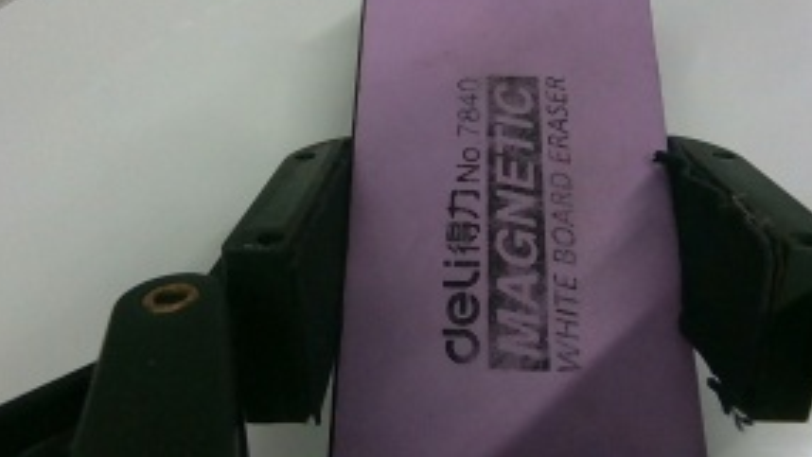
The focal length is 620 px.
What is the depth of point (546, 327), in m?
0.080
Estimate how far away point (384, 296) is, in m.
0.081
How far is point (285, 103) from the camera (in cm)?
13.6
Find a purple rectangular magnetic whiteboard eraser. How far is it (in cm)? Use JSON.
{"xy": [518, 395], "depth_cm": 7.7}
